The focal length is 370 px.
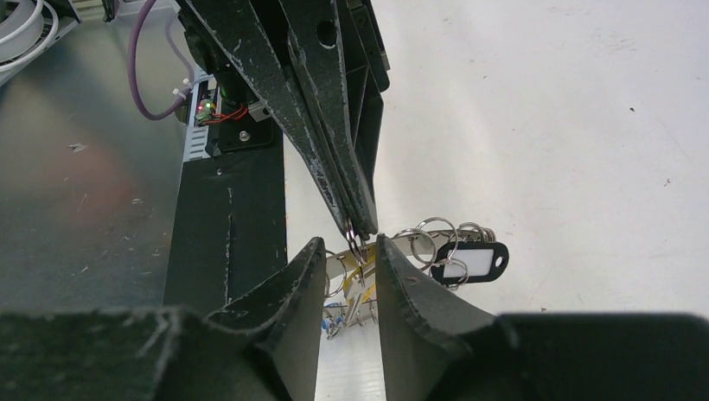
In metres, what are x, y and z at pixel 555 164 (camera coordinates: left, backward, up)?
(-0.220, -0.407, 0.039)

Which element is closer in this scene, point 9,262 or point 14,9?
point 9,262

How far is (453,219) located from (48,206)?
47.0 centimetres

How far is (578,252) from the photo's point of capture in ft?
1.163

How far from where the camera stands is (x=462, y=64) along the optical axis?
502mm

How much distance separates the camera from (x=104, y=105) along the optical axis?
20.53 inches

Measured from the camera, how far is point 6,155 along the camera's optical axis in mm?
489

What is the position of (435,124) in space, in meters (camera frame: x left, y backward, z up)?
(-0.098, -0.452, 0.093)

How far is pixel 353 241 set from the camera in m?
0.158

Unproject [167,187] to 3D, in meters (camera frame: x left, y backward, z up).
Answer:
(0.221, -0.439, 0.015)

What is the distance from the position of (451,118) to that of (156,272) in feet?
1.225

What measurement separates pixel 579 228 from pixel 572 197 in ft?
0.117

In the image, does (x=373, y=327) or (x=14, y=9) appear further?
(x=14, y=9)

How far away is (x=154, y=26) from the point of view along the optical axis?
60.9cm

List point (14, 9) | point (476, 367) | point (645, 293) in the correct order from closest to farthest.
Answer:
point (476, 367) < point (645, 293) < point (14, 9)

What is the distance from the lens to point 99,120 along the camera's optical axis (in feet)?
1.664

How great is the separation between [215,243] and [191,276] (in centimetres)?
4.0

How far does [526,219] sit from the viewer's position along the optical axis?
14.86 inches

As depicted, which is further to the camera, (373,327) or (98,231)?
(98,231)

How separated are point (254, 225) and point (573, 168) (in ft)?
1.152

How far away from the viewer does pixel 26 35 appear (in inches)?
21.43

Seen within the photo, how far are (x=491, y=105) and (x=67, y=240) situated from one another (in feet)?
1.706

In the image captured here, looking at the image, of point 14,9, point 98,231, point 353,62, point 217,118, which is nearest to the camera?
point 353,62
